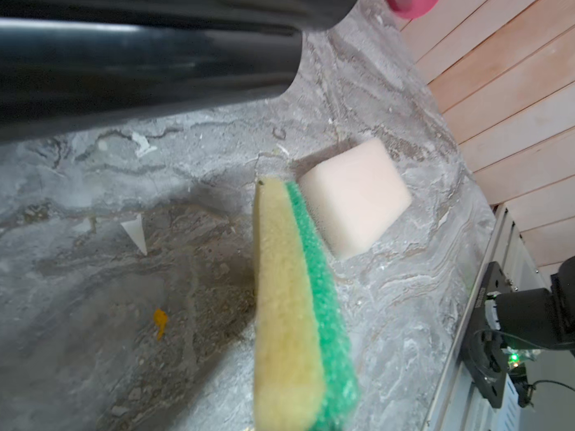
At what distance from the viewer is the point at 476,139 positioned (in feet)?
1.791

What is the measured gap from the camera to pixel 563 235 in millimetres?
507

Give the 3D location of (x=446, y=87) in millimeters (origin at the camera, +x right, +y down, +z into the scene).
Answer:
(321, -242, 552)

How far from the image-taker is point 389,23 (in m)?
0.477

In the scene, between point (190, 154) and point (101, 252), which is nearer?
point (101, 252)

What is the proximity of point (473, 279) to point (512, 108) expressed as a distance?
0.343 meters

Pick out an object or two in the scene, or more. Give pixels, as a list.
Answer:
- sponge [296,312]

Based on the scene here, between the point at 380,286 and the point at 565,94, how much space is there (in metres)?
0.500

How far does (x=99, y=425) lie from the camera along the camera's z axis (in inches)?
4.40

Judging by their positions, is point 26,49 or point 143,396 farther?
point 143,396

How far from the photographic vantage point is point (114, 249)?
0.135m

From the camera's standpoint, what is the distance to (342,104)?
299 mm

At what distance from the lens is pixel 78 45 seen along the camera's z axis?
0.102 metres

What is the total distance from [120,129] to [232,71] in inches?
2.65

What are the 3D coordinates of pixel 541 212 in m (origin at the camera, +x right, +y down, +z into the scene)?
(0.495, -0.005, 0.516)

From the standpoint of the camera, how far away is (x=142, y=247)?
5.59 inches

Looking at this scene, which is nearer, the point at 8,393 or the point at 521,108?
the point at 8,393

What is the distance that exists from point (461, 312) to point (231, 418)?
283mm
